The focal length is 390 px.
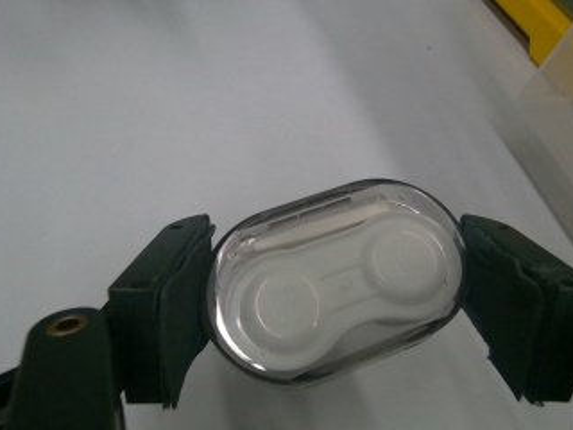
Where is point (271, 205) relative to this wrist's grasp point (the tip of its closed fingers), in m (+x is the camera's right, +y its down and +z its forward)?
(-0.020, -0.013, 0.052)

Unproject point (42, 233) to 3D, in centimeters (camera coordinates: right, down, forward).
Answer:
(-9.0, 0.7, 14.6)

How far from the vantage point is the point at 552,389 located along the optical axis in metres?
0.069

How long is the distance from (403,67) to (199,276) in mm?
193

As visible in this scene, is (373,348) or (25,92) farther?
(25,92)

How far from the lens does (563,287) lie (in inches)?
2.51

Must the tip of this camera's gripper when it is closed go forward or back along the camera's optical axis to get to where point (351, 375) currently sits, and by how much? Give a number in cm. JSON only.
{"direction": "forward", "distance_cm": 1.9}

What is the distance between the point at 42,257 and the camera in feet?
0.465

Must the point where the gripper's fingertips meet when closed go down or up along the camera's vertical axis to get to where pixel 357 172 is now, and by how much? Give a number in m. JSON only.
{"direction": "up", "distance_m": 0.028}

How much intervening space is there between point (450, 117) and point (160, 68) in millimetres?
154

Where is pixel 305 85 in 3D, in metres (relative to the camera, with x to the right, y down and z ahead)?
(0.010, -0.069, 0.206)

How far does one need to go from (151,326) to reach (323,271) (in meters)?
0.033

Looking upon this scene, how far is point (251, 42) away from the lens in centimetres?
22.0

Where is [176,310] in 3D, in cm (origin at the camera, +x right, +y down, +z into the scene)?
(-2.0, 1.8, 7.2)

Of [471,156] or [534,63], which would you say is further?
[534,63]

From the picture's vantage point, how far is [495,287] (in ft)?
0.257

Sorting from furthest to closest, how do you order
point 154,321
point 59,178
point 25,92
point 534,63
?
point 534,63
point 25,92
point 59,178
point 154,321

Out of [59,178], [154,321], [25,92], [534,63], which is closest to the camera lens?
[154,321]

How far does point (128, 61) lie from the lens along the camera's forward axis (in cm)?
20.0

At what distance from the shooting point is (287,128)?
0.617 ft

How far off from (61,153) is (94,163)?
0.049 ft

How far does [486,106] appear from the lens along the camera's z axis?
8.44 inches

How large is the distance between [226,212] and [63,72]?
112 mm

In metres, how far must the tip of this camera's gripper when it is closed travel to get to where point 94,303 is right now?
0.085

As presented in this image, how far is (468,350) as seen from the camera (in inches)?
5.49

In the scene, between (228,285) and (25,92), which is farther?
(25,92)

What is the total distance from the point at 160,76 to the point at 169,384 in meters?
0.168
